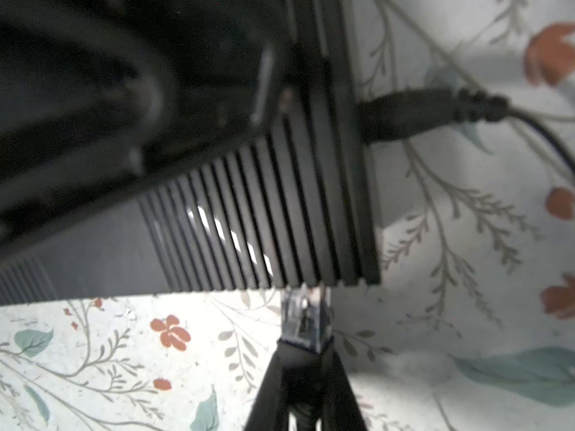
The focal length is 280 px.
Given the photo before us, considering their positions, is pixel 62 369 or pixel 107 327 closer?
pixel 107 327

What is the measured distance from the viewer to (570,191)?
0.060m

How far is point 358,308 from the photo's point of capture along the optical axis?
86 mm

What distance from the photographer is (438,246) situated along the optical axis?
0.073 meters

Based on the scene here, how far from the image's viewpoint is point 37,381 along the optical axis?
0.156 meters

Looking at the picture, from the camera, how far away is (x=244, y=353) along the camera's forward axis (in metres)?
0.106

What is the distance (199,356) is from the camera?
114 millimetres

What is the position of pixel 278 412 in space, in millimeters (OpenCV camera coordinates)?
(-2, 42, 64)

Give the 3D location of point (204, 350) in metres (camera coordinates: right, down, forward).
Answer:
(-0.032, 0.049, 0.112)

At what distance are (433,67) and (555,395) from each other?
9.3 centimetres

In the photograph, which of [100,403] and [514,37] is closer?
[514,37]

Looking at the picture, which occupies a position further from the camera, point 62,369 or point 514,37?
point 62,369

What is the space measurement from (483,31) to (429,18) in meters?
0.012

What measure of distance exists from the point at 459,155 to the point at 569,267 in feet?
0.127

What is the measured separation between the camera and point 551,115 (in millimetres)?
57

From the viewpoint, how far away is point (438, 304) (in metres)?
0.078

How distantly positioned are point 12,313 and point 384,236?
0.175 m
